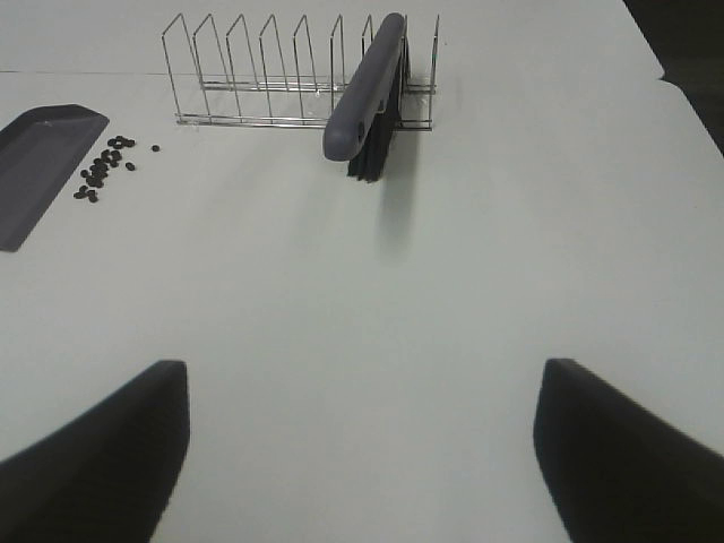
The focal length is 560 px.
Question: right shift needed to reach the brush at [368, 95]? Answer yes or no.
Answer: Yes.

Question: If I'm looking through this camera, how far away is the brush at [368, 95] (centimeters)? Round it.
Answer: 45 centimetres.

